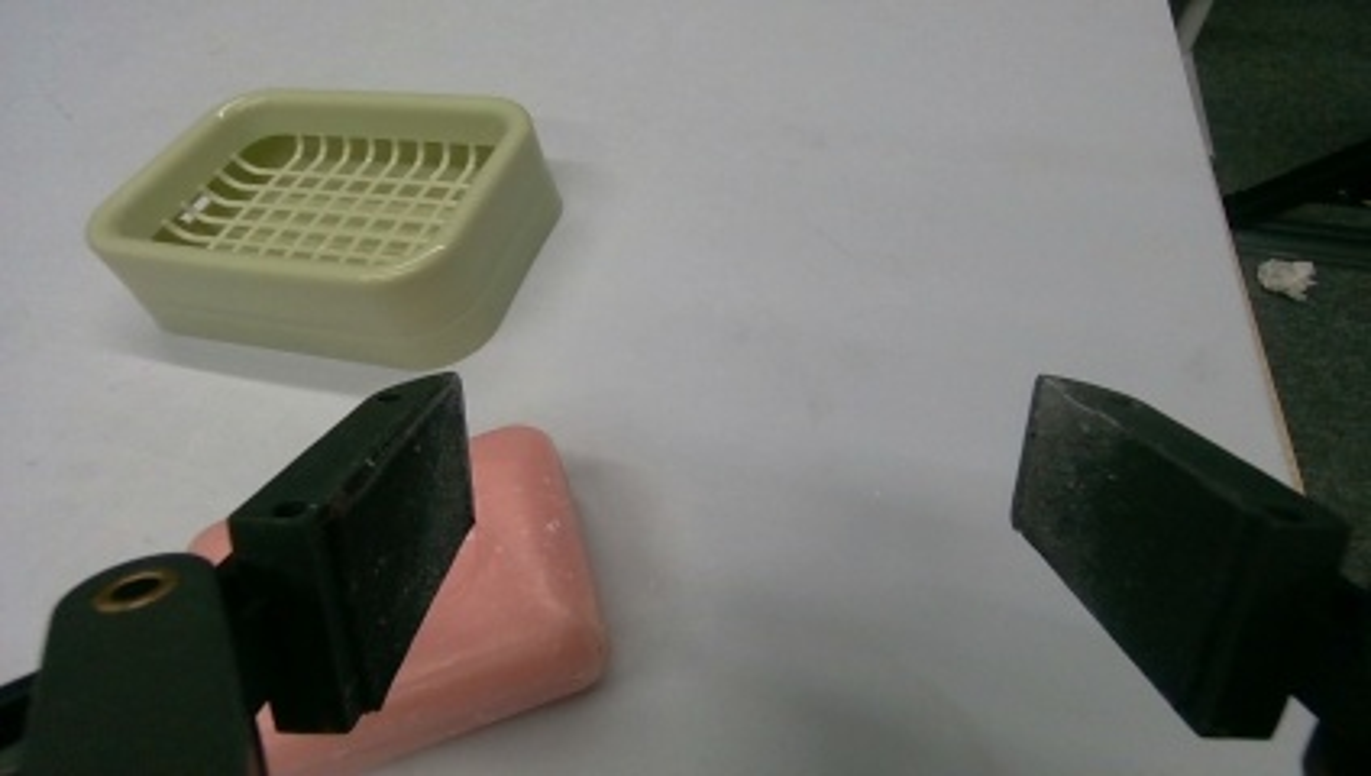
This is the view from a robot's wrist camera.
Prompt: What's the depth of the pink soap bar at pixel (512, 648) in this frame, in cm? A rough figure will do. Digits only.
Response: 12

Prompt: Edge to edge, how wide is the pale green soap dish at pixel (331, 227), in cm? A rough figure will do. Digits only.
Response: 13

Prompt: From where this photo was taken, how far away is the pale green soap dish at pixel (331, 227), in cm? A rough figure will do. Digits only.
Response: 22

Prompt: Tell me how far it is between the pale green soap dish at pixel (331, 227) and the pink soap bar at pixel (512, 648). In cm, please. A rough figure will do. Digits only.
Response: 16

